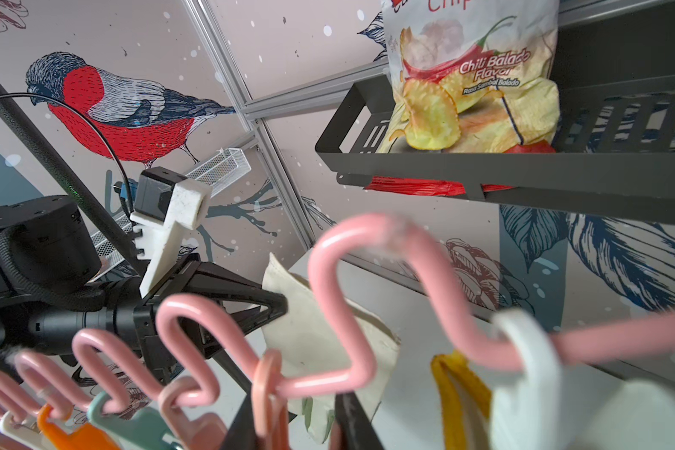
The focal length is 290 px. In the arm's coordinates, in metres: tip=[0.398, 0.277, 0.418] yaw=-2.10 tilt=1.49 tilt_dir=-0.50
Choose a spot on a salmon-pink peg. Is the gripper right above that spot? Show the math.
Salmon-pink peg: pixel (272, 404)
Where the gripper would land: (299, 395)
Gap right in the image ~ -0.003 m
Gap up in the image ~ -0.010 m
Image right, in the arm's axes = (cos(yaw), sin(yaw)) = (cos(-2.10), sin(-2.10)) = (-0.505, -0.863)
Image up, in the arm's axes = (-sin(yaw), cos(yaw)) = (0.863, -0.505)
Move = gap right * image right + gap up * image up = -0.003 * (-0.505, -0.863) + (-0.010) * (0.863, -0.505) = (-0.007, 0.008) m
New position = tip + move = (0.398, 0.277) + (-0.007, 0.008) = (0.391, 0.285) m
Length of the move = sqrt((-0.007)**2 + 0.008**2) = 0.011 m
Lined up (within 0.02 m)? 0.011 < 0.02, so yes
